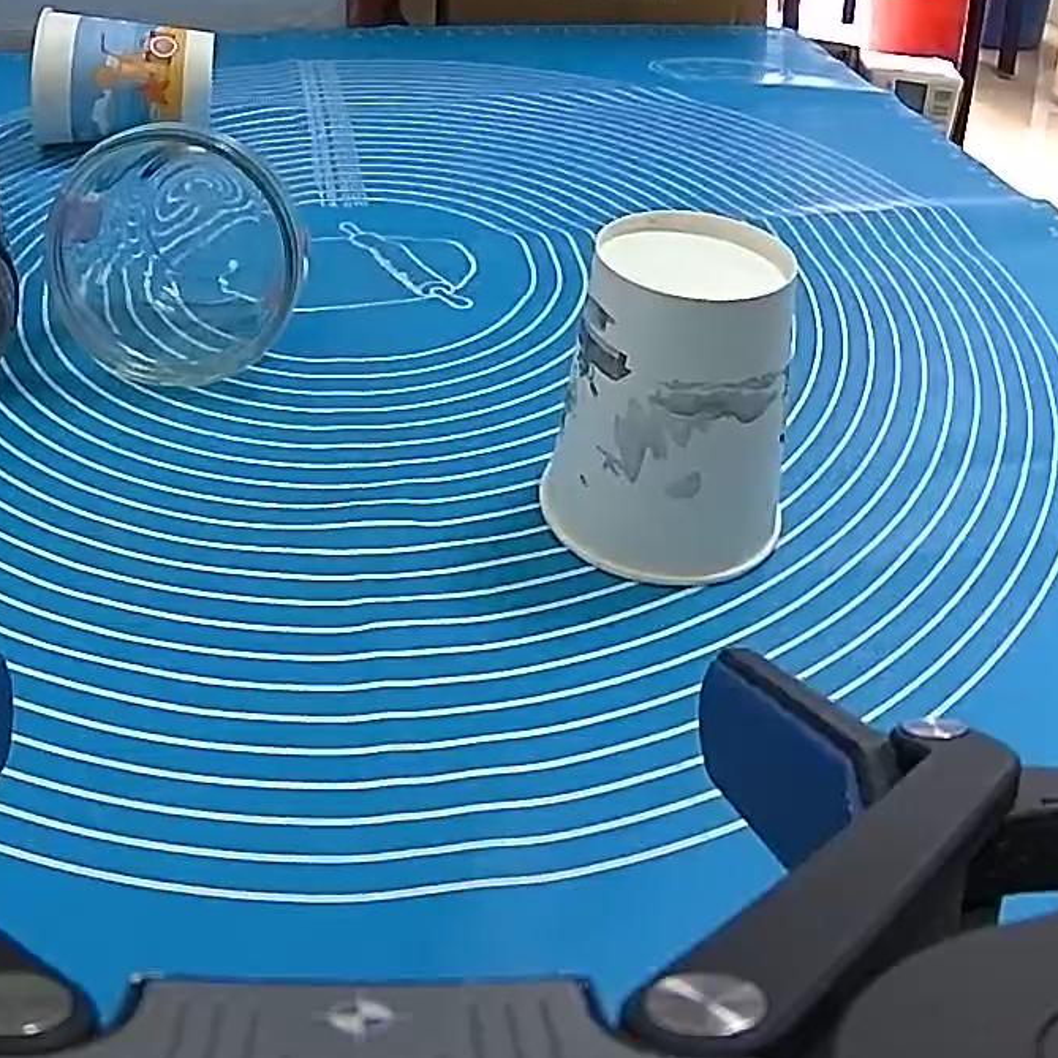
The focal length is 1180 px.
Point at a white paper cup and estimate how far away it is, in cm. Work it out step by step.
Pixel: (665, 478)
Endpoints: (654, 583), (681, 212)
Size in pixels = √((681 - 654)² + (583 - 212)²) = 372 px
Actual size ≈ 9.5 cm
Distance = focal length × actual size / size in pixels = 1180 × 9.5 / 372 = 30.1 cm
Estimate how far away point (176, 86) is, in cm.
53.6
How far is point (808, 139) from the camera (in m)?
0.573
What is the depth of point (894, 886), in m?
0.069
